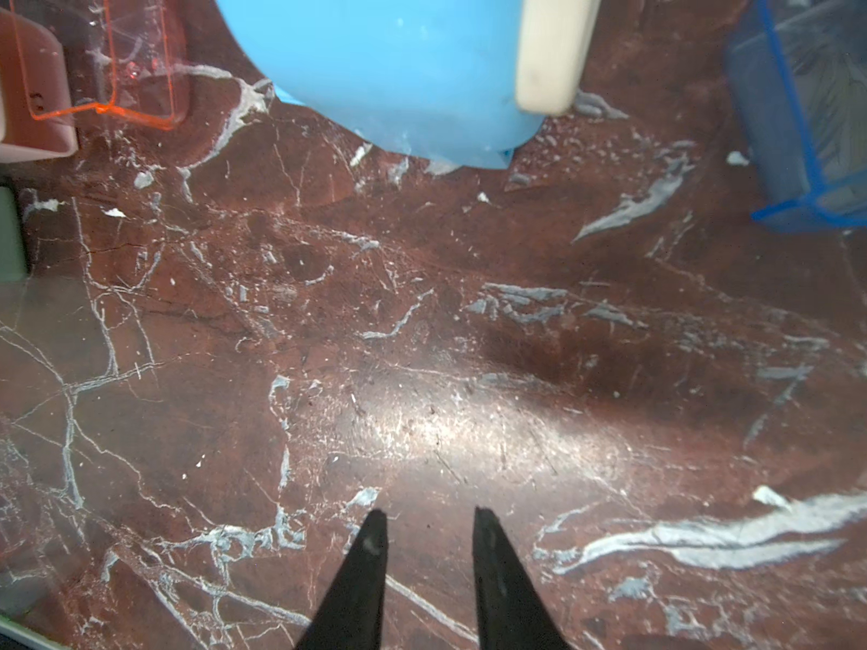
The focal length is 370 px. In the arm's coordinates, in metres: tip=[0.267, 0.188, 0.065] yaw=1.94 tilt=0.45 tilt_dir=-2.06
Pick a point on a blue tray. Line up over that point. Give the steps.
Blue tray: at (845, 111)
Spot straight below the gripper: (471, 436)
Error right in the picture ≈ 0.101 m
Error up in the picture ≈ 0.103 m
Picture right, in the arm's axes = (cos(yaw), sin(yaw)) = (cos(1.94), sin(1.94)) = (-0.361, 0.933)
Picture up, in the arm's axes = (-sin(yaw), cos(yaw)) = (-0.933, -0.361)
Move = error right · picture right + error up · picture up = 0.101 · (-0.361, 0.933) + 0.103 · (-0.933, -0.361) = (-0.133, 0.057) m
New position = tip + move = (0.267, 0.188) + (-0.133, 0.057) = (0.134, 0.245) m
Distance to move = √((-0.133)² + 0.057²) = 0.145 m
Lined up already (within 0.02 m)? 0.145 ≥ 0.02, so no
